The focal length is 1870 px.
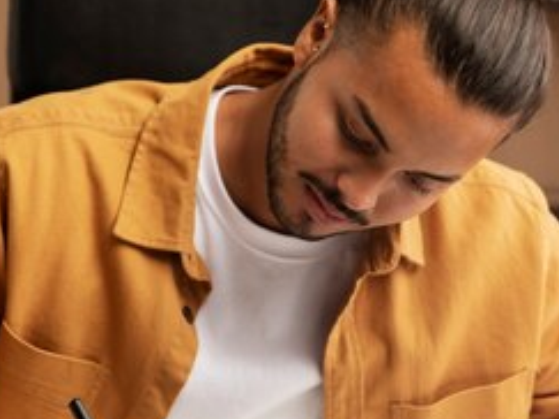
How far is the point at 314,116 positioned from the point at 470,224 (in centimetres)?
26

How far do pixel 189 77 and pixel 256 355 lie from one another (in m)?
0.33

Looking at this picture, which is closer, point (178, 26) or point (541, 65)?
point (541, 65)

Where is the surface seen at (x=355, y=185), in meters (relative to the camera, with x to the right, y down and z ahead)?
(0.06, -0.02, 1.51)

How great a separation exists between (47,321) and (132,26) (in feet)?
1.12

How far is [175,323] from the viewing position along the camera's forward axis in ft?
5.33

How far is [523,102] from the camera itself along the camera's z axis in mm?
1538

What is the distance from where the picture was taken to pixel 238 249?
1.65 metres

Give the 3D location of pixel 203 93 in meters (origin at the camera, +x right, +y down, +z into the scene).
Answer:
(-0.07, -0.10, 1.68)

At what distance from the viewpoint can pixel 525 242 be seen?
172 cm

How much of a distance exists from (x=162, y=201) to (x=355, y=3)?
0.81 ft

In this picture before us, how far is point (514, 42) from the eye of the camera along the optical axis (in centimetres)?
152

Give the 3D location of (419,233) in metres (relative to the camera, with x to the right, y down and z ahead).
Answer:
(0.13, 0.02, 1.68)

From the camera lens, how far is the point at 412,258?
5.45ft

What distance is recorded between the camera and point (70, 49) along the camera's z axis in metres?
1.82

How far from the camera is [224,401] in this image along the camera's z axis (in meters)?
1.63

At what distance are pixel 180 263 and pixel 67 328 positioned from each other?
11cm

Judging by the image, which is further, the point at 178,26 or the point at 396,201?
the point at 178,26

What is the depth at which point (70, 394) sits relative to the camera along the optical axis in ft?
5.32

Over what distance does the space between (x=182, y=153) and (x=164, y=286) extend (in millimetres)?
122
